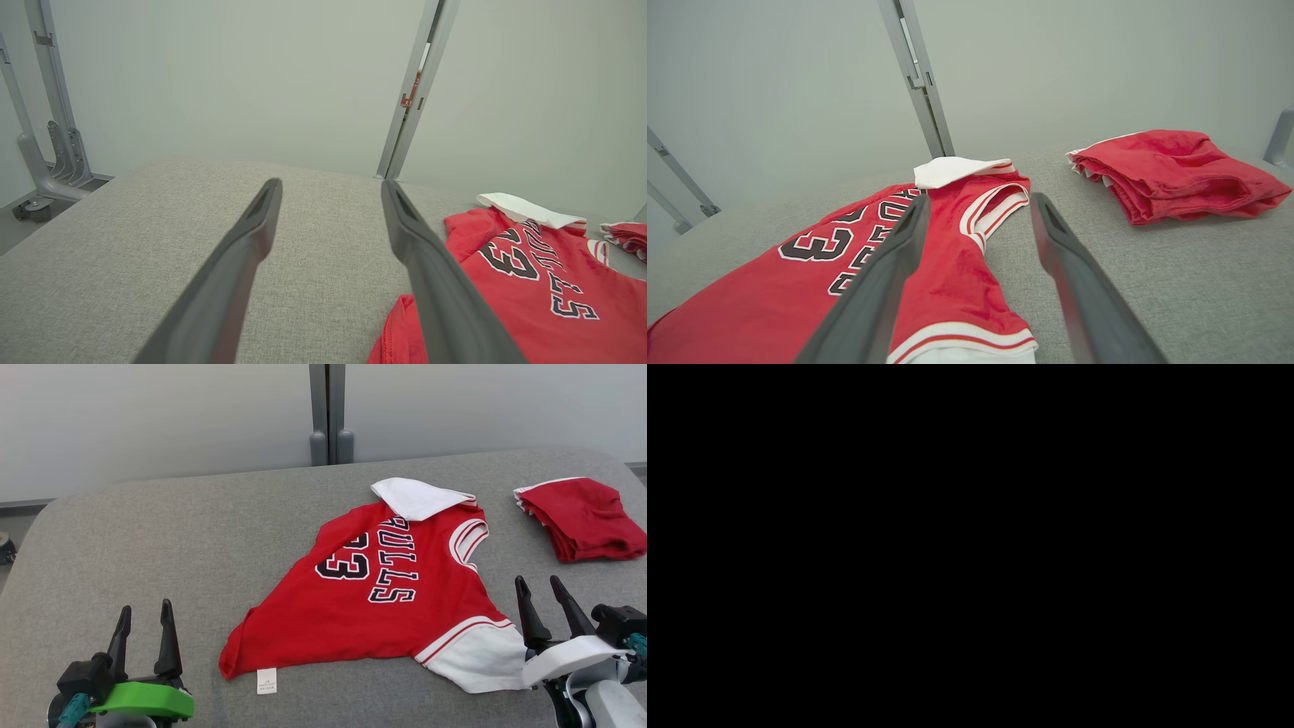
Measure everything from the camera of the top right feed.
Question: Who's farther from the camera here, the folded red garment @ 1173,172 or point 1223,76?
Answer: Point 1223,76.

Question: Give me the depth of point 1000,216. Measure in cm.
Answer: 29.2 centimetres.

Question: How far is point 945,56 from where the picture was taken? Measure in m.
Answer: 0.641 metres.

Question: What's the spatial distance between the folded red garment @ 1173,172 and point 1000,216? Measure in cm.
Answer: 18.0 centimetres.

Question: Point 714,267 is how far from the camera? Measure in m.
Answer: 0.345 metres.

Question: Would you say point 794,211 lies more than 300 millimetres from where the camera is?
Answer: Yes.

